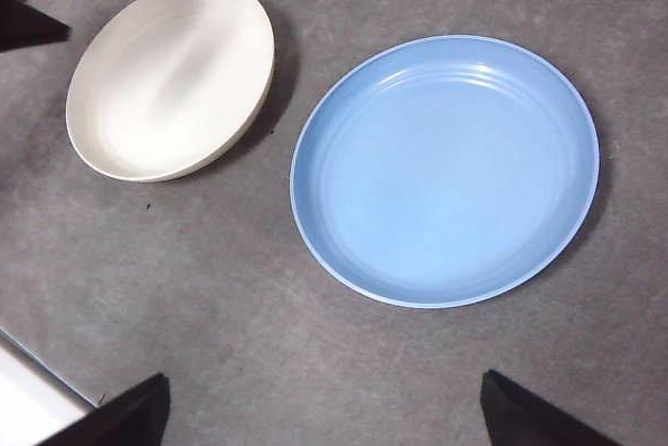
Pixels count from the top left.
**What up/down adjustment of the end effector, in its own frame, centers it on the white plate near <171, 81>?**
Up 0.063 m.

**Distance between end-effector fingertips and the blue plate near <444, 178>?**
0.260 m.

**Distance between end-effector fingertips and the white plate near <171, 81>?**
0.409 m.

